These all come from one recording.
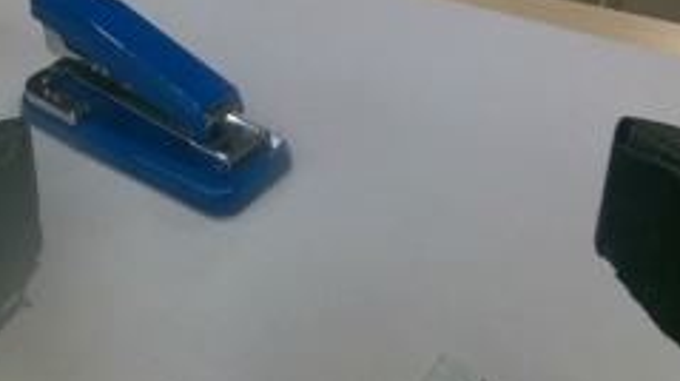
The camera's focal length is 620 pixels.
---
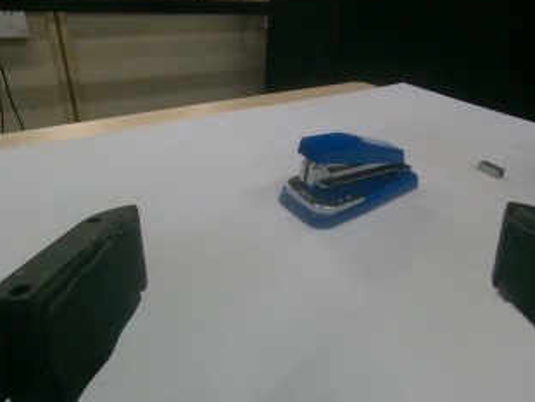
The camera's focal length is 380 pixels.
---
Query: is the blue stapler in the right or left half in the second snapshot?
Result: right
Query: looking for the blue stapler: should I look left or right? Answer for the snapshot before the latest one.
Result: left
